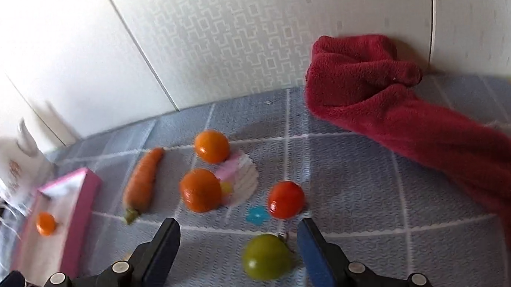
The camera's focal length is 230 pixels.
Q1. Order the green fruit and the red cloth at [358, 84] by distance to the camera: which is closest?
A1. the green fruit

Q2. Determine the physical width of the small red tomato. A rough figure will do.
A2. 0.03 m

